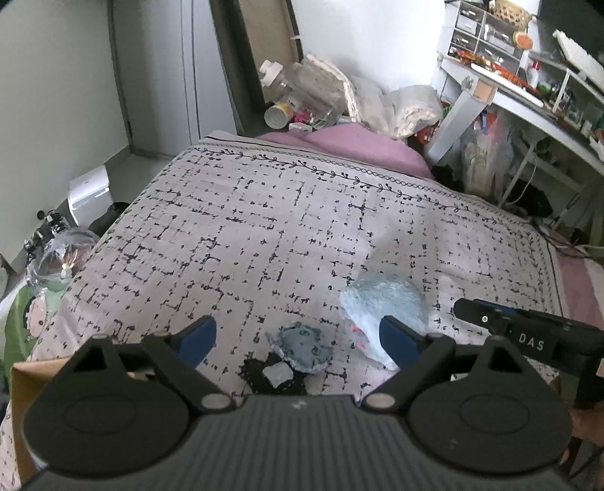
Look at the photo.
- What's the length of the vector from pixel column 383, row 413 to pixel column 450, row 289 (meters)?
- Looks like 0.325 m.
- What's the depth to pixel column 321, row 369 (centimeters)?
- Its depth is about 25.1 cm.
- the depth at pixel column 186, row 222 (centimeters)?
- Depth: 37.7 cm.
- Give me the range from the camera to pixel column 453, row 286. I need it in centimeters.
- 32.9 cm.
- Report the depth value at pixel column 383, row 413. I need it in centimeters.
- 5.5 cm, roughly.
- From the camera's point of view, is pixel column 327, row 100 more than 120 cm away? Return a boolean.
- False
